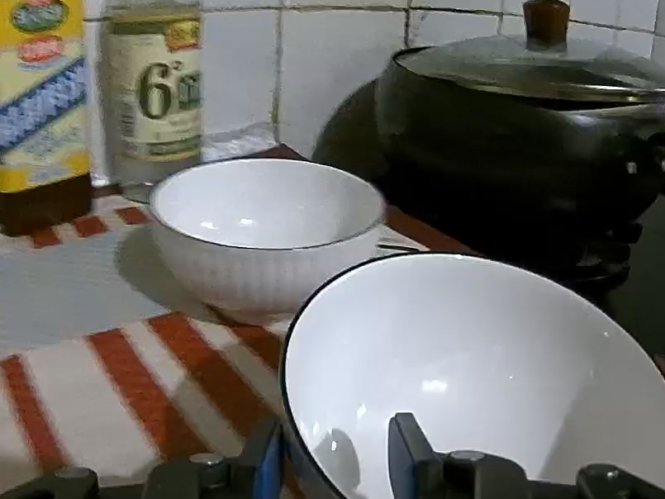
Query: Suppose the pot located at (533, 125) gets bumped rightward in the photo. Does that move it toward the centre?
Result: no
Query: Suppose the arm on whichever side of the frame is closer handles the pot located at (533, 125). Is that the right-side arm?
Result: yes
